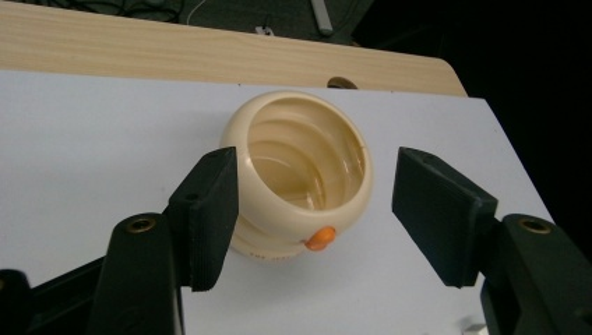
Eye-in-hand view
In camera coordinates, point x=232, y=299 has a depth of 22.4 cm.
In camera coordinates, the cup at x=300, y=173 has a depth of 26.8 cm.
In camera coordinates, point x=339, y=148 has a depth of 21.9 cm.
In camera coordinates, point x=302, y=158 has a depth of 25.3 cm.
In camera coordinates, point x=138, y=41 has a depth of 31.0 cm.
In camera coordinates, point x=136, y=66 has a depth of 29.7 cm.
